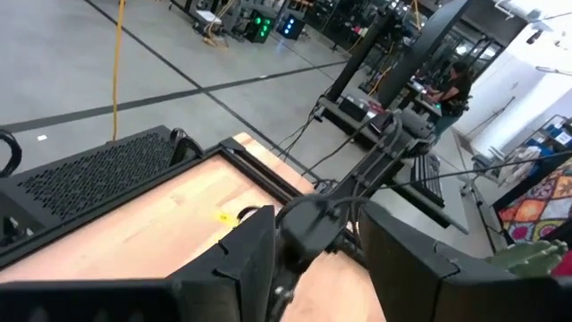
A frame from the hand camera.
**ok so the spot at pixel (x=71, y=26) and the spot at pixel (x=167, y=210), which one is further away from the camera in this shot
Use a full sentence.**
From the camera's viewpoint, the farther of the spot at pixel (x=71, y=26) and the spot at pixel (x=167, y=210) is the spot at pixel (x=71, y=26).

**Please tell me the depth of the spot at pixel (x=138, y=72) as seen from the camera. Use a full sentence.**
The distance between the lens and the spot at pixel (x=138, y=72) is 2.50 m.

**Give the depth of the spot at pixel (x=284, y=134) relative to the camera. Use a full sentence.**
The spot at pixel (x=284, y=134) lies at roughly 3.01 m from the camera.

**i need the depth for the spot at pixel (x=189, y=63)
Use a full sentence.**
The z-distance from the camera to the spot at pixel (x=189, y=63) is 3.13 m.

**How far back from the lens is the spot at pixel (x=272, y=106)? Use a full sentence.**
The distance between the camera and the spot at pixel (x=272, y=106) comes out to 3.35 m.

